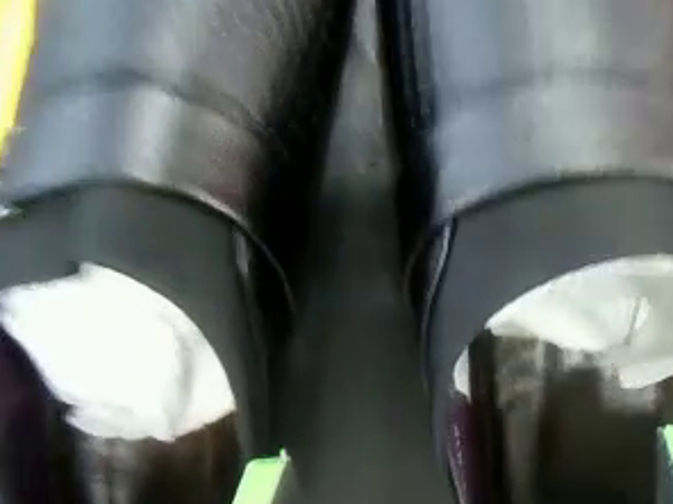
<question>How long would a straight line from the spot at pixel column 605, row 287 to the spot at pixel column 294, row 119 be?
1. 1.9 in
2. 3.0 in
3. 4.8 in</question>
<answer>2</answer>
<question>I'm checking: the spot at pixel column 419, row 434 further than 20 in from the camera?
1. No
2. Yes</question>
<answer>1</answer>
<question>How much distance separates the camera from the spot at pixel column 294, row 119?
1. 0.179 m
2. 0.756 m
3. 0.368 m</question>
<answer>1</answer>
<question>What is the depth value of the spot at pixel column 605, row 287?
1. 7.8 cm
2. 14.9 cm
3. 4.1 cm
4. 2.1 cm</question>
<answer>2</answer>
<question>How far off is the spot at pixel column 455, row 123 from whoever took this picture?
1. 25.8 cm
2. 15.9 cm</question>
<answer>2</answer>
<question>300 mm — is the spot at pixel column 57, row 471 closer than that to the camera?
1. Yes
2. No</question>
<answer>1</answer>
